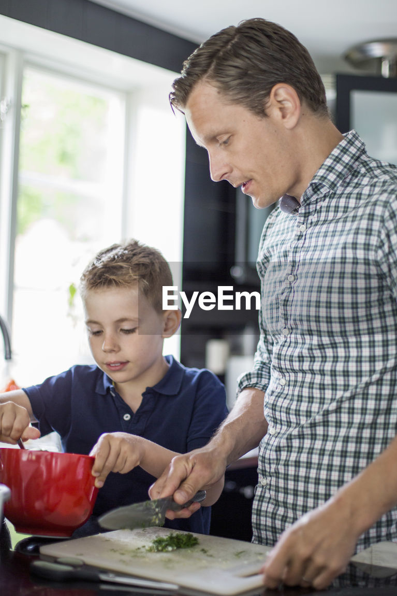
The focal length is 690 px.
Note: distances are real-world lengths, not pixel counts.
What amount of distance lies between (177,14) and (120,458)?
2.46 meters

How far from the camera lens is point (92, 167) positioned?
345 cm

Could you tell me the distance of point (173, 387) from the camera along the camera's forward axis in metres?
1.41

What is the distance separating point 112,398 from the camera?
4.67 feet

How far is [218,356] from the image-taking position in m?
3.48

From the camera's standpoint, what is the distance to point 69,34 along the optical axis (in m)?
2.79

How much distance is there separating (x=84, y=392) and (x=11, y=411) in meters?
0.31

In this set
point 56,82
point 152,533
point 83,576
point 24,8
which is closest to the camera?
point 83,576

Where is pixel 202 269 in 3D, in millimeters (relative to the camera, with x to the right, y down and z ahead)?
(21, -142, 3471)

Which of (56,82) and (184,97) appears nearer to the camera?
(184,97)

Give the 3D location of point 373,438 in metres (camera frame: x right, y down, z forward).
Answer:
(0.26, 0.21, 1.02)

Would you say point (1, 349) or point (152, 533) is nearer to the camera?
point (152, 533)

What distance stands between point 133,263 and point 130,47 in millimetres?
1893

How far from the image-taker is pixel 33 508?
972 millimetres

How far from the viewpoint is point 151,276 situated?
1.47 m

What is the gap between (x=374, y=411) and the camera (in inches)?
40.2

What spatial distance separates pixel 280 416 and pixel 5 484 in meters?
0.43

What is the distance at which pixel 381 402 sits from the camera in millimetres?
1016

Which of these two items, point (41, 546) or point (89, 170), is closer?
point (41, 546)

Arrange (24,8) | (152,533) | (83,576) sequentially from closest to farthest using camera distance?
(83,576), (152,533), (24,8)

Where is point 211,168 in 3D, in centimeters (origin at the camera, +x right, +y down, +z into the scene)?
(2, -23, 123)

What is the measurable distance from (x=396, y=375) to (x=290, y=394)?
0.57ft

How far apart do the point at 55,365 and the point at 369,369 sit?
7.19 ft
